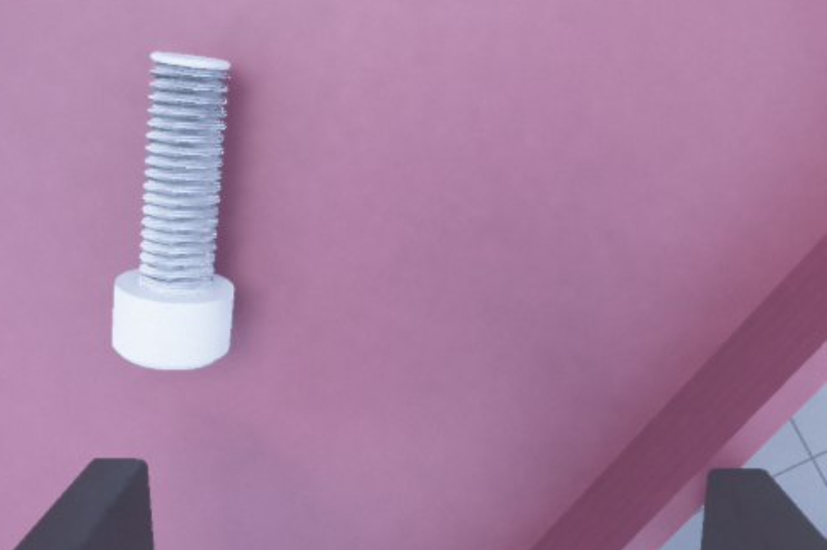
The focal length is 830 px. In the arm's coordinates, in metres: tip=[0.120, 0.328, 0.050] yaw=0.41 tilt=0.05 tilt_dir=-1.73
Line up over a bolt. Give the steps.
Bolt: pixel (179, 225)
Where the gripper would land: (428, 453)
Offset right in the image ≈ -0.038 m
Offset up in the image ≈ 0.044 m
Image right, in the arm's axes = (cos(yaw), sin(yaw)) = (cos(0.41), sin(0.41)) = (0.917, 0.399)
Image up, in the arm's axes = (-sin(yaw), cos(yaw)) = (-0.399, 0.917)
Move = offset right × image right + offset up × image up = -0.038 × (0.917, 0.399) + 0.044 × (-0.399, 0.917) = (-0.052, 0.025) m
Goal = tip + move = (0.120, 0.328) + (-0.052, 0.025) = (0.068, 0.353) m
Length of the move = √((-0.052)² + 0.025²) = 0.058 m
Lined up before the move (within 0.02 m)? 0.058 ≥ 0.02, so no
